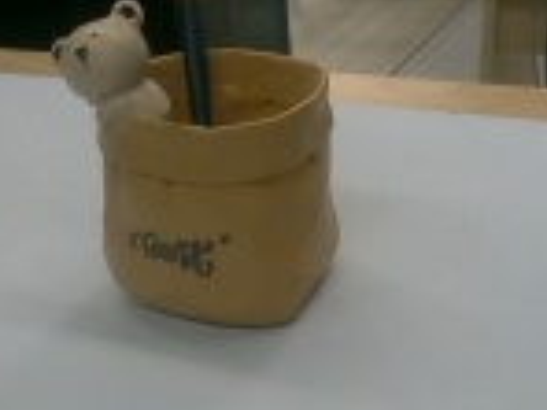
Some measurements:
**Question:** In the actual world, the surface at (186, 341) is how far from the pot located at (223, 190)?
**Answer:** 5.9 centimeters.

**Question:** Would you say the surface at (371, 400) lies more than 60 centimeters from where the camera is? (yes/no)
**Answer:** No.

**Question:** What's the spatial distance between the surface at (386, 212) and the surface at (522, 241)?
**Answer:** 6.1 centimeters.

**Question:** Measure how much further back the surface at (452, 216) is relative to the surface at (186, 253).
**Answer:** 7.2 centimeters.

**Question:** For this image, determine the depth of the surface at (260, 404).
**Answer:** 24.4 centimeters.

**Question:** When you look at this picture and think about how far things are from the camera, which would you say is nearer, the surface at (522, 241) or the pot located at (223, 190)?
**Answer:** The pot located at (223, 190).

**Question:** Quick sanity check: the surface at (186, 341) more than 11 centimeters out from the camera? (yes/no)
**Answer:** Yes.

